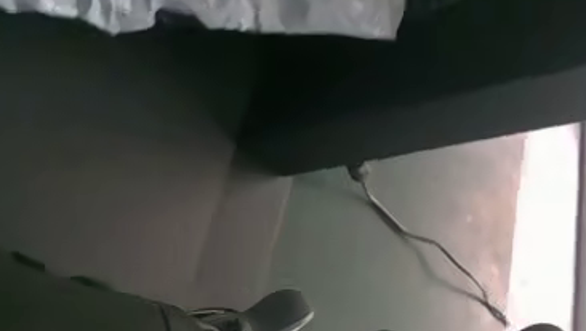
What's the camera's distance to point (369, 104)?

About 11.9 inches.

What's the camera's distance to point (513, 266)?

About 26.5 inches.

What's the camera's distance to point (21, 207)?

About 10.7 inches.

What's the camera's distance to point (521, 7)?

About 10.5 inches.

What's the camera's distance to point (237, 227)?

About 13.8 inches.

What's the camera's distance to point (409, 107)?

About 11.3 inches.

